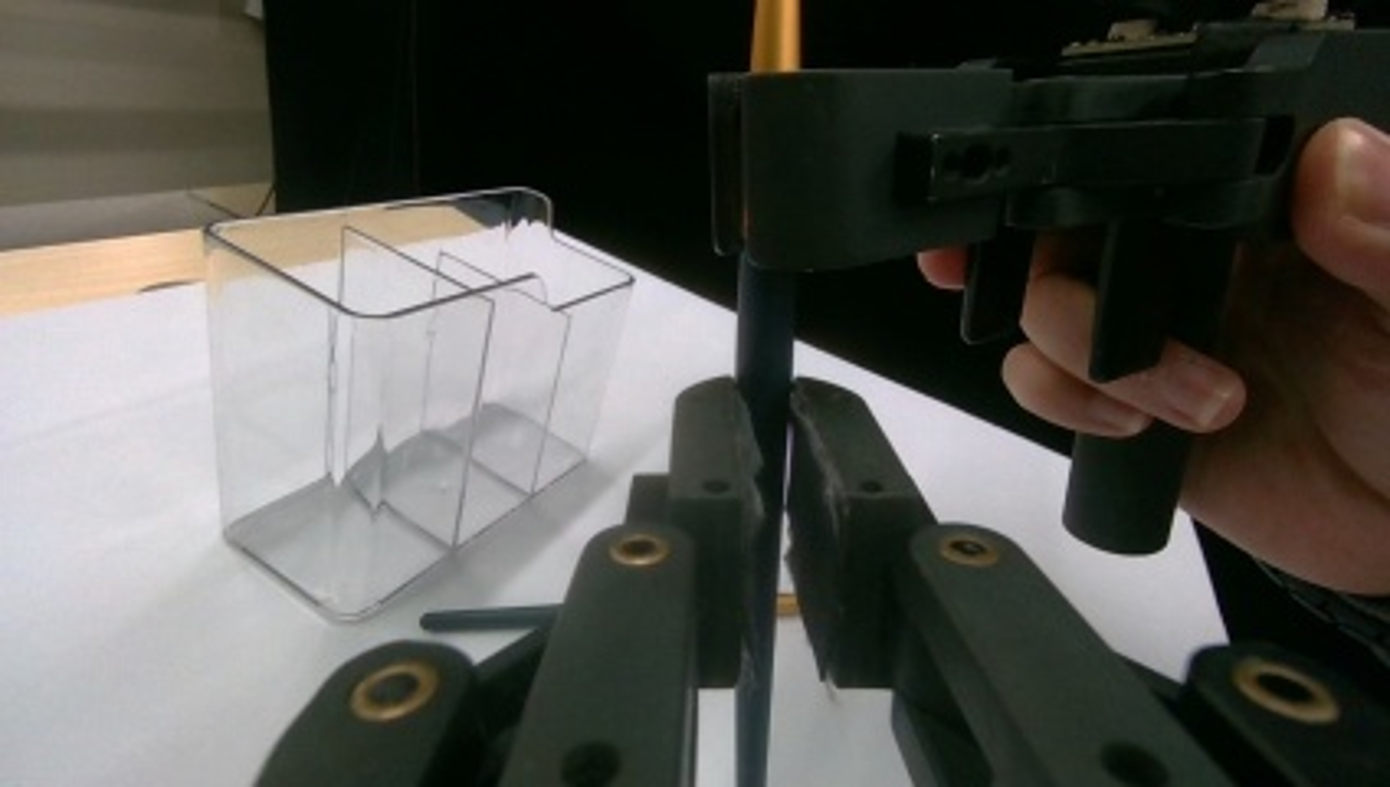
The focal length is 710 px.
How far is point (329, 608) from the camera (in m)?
0.209
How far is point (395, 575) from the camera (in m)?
0.217
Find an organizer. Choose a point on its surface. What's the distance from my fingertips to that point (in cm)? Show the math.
Where the fingertips would meet: at (756, 440), depth ≈ 11.4 cm
Organizer: at (417, 319), depth ≈ 17.3 cm
Ahead = object depth - fingertip depth = 17.3 - 11.4 = 5.9 cm
Right of the fingertips ≈ -7.7 cm
Down from the fingertips ≈ -2.6 cm
Distance = √(ahead² + right² + down²) = √(5.9² + (-7.7)² + (-2.6)²) = 10.0 cm
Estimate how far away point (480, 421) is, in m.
0.218
